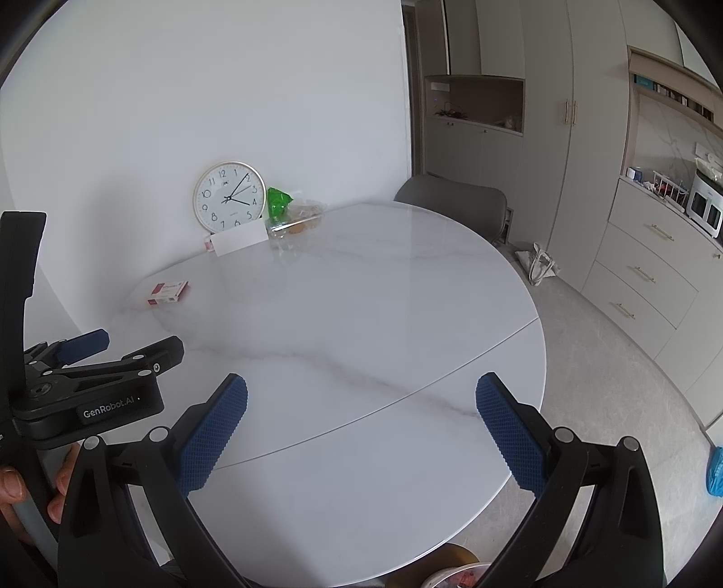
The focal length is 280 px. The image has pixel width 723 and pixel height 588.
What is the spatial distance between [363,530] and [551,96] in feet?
7.199

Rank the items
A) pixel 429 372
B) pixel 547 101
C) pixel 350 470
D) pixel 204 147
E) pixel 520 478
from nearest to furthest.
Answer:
pixel 520 478 → pixel 350 470 → pixel 429 372 → pixel 204 147 → pixel 547 101

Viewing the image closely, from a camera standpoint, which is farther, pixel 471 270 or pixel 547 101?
pixel 547 101

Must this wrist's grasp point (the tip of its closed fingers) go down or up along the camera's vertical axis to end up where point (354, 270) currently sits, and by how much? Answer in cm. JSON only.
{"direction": "up", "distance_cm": 10.9}

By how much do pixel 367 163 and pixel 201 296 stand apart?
2.510 feet

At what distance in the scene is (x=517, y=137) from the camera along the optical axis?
5.083ft

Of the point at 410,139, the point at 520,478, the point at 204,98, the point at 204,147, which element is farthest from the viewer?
the point at 410,139

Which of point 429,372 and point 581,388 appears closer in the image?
point 429,372

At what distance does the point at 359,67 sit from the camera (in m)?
0.736

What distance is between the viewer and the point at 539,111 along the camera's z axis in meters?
1.269

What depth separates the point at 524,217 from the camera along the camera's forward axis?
182.9 cm

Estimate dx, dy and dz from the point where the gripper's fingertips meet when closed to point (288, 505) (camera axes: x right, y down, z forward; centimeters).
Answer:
(-10.6, 26.2, 18.3)

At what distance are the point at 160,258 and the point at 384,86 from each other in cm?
104.0

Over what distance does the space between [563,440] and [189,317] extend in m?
0.770

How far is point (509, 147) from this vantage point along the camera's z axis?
1664 mm

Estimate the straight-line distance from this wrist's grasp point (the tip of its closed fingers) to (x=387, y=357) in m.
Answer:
0.390

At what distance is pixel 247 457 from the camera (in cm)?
37.0

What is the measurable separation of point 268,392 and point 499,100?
253.4cm

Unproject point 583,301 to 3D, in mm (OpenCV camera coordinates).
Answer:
(1605, 24, 1535)

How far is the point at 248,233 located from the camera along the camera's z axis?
33.99 inches

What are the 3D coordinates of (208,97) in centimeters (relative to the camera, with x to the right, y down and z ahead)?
(-46.6, -61.6, 59.5)

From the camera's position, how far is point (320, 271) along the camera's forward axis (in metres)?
0.735

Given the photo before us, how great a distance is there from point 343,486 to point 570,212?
6.519 ft

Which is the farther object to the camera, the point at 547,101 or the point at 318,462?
the point at 547,101

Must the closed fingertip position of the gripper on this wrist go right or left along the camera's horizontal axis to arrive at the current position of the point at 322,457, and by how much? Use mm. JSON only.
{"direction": "left", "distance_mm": 58}

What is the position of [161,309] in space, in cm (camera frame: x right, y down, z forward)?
(-58.9, 3.4, 67.3)

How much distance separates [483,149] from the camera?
189.6 centimetres
